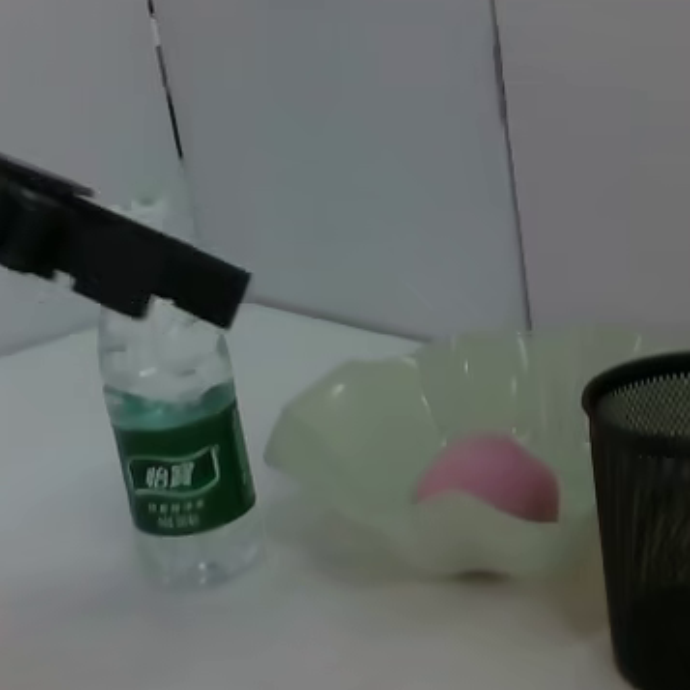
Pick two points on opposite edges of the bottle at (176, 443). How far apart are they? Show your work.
Real size ≈ 5.7 cm
Edge pixels: (119, 454), (243, 431)
Apparent size = sqrt((243 - 119)^2 + (454 - 431)^2) = 126 px
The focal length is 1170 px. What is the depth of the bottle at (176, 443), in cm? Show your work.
Distance = focal length * real size / apparent size = 1170 * 5.7 / 126 = 52.9 cm
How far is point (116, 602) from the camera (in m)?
0.54
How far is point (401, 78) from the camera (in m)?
0.76
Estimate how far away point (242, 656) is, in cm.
47.5
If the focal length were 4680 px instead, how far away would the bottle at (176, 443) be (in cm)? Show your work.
Distance = focal length * real size / apparent size = 4680 * 5.7 / 126 = 211.7 cm
